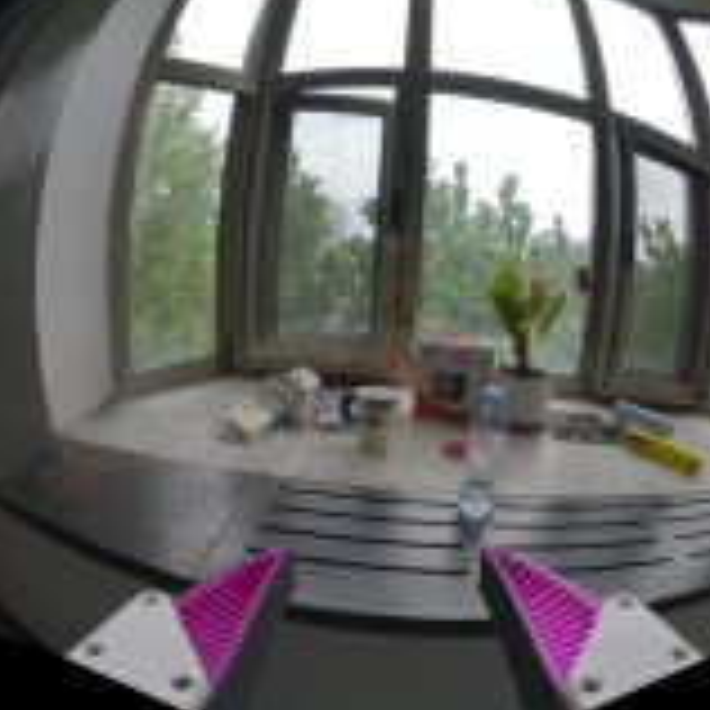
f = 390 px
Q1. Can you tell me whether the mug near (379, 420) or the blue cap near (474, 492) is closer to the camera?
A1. The blue cap.

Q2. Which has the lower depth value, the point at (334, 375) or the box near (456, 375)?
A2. The box near (456, 375).

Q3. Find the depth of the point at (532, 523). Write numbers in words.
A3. Fifty-seven centimetres.

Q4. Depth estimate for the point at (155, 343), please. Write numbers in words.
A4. One hundred twenty-two centimetres.

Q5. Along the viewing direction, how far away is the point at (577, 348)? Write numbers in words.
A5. One hundred thirty centimetres.

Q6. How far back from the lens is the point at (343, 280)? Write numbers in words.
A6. One hundred thirty-six centimetres.

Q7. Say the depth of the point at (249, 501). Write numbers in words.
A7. Sixty-three centimetres.

